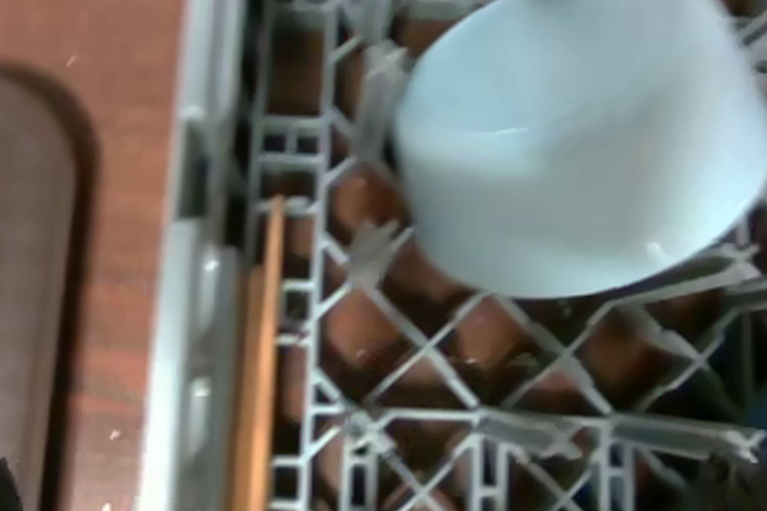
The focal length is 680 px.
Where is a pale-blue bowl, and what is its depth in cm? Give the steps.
Location: (583, 135)
Edge pixels: (403, 184), (758, 83)
Span in pixels = sqrt((758 - 403)^2 + (184 - 83)^2) = 369 px
Actual span: about 10.4 cm
Distance = focal length * actual span / span in pixels = 680 * 10.4 / 369 = 19.2 cm
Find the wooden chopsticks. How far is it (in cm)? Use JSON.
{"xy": [248, 459], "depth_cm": 24.7}
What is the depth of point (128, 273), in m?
0.281
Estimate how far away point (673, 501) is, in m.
0.259
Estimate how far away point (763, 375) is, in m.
0.270
